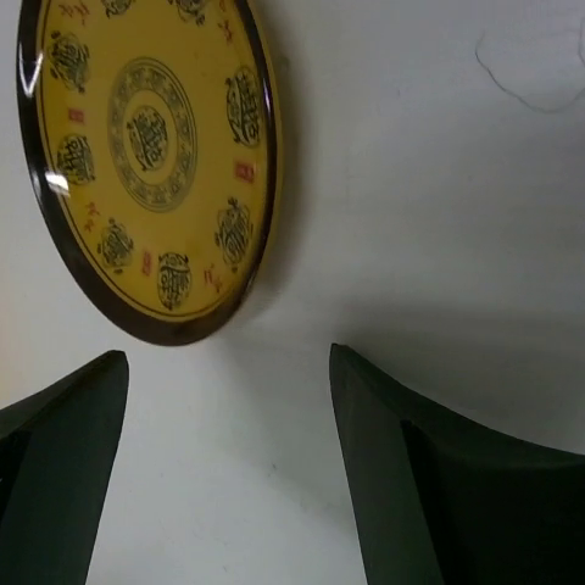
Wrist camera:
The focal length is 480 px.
Q1. Is the separation between the patterned plate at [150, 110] and the tool tip below 200 mm? Answer in JSON.
A1. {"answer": true}

